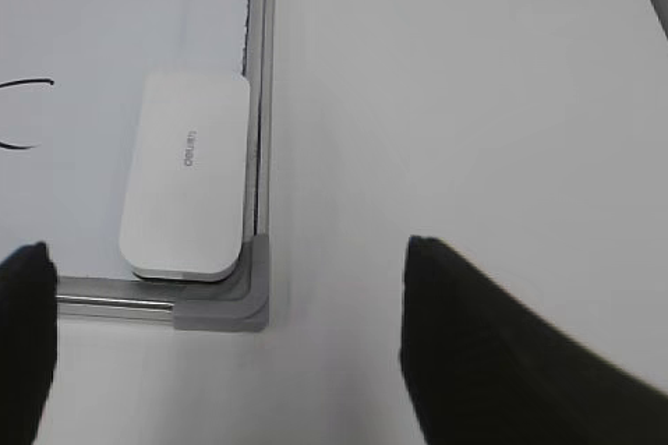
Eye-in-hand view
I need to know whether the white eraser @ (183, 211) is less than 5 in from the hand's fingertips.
nope
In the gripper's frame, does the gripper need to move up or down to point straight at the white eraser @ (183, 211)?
down
